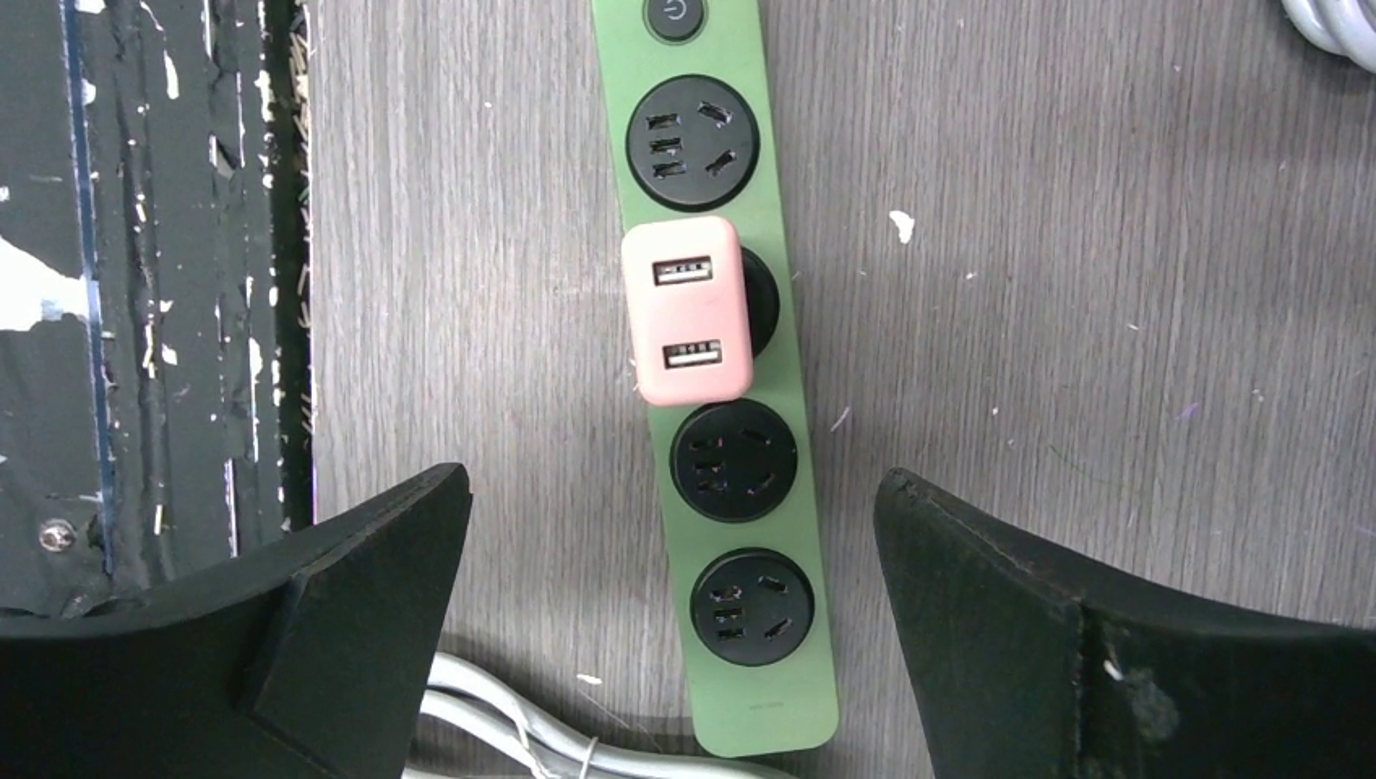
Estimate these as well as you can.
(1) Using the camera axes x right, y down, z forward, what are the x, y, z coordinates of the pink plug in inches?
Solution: 0.0, -1.2, 5.9
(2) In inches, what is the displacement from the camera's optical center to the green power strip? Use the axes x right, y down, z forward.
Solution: 1.0, 3.7, 8.3
